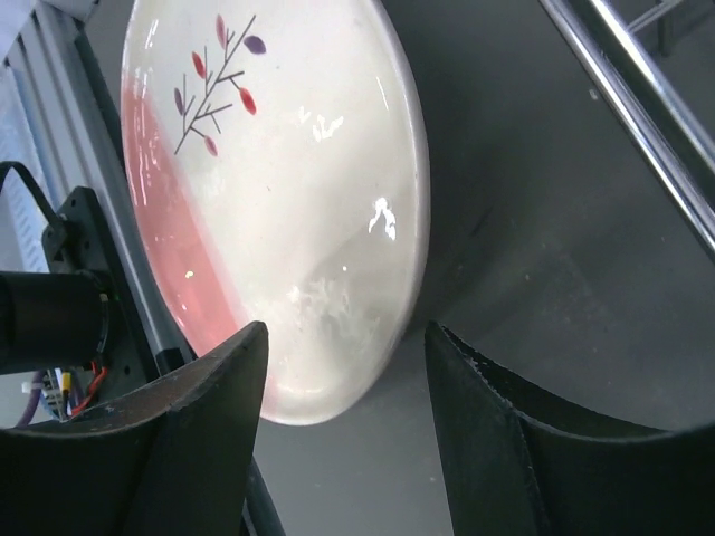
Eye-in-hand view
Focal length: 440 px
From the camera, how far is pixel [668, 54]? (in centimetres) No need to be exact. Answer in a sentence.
Measured from the camera, pixel [668, 54] is 15 centimetres away.
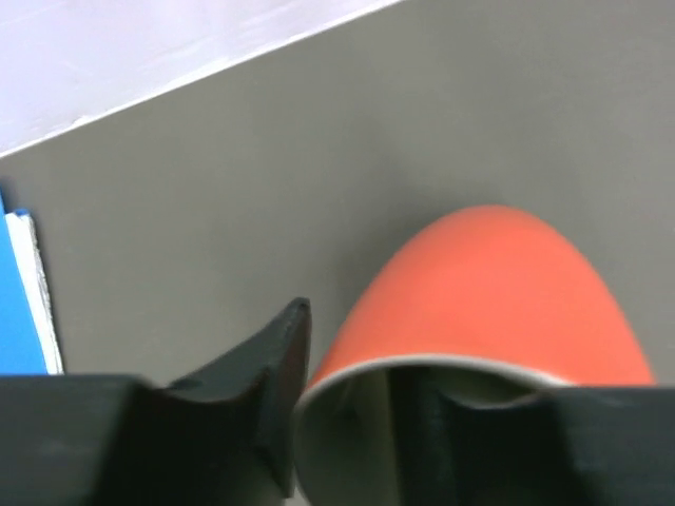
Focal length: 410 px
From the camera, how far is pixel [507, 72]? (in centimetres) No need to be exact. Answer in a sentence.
Measured from the camera, pixel [507, 72] is 19 centimetres away.
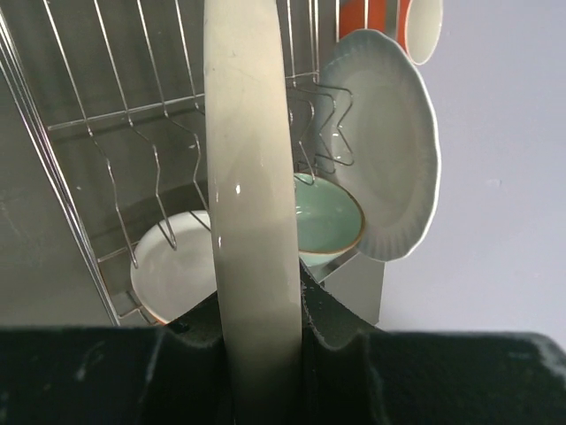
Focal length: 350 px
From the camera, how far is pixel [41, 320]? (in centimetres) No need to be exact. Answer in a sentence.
Measured from the camera, pixel [41, 320] is 29 centimetres away.
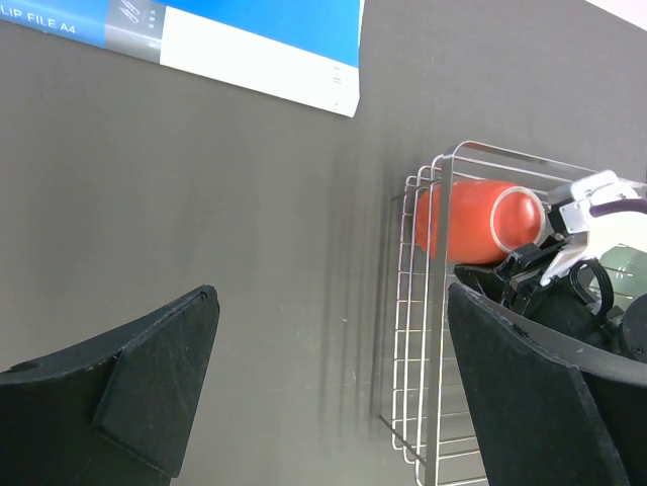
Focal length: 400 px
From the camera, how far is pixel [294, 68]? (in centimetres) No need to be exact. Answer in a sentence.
Measured from the camera, pixel [294, 68] is 38 centimetres away.
